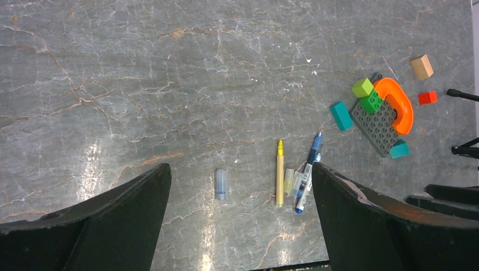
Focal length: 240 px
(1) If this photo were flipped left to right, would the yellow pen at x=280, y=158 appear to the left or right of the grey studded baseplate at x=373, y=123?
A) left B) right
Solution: B) right
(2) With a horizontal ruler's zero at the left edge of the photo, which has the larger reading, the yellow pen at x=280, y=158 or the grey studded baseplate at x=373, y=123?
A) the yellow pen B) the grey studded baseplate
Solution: B) the grey studded baseplate
